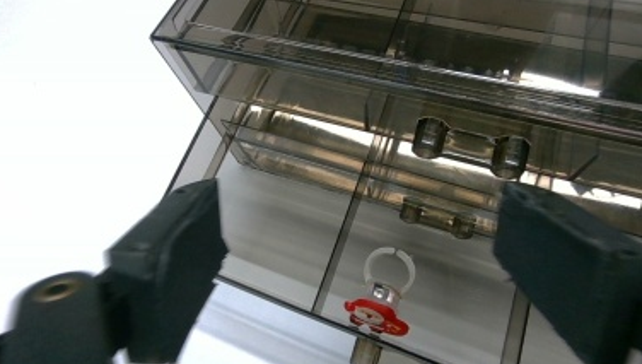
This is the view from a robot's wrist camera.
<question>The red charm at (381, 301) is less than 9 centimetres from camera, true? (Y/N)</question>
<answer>N</answer>
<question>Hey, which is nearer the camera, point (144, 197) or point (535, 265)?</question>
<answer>point (535, 265)</answer>
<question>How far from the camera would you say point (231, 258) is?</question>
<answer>about 20.3 centimetres</answer>
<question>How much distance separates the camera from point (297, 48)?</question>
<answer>about 12.2 centimetres</answer>
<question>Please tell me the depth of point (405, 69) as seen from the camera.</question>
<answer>about 11.3 centimetres</answer>
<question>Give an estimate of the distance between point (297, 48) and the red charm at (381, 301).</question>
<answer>about 9.1 centimetres</answer>
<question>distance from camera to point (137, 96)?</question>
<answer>about 26.2 centimetres</answer>
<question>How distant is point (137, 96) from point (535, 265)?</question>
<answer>about 26.5 centimetres</answer>
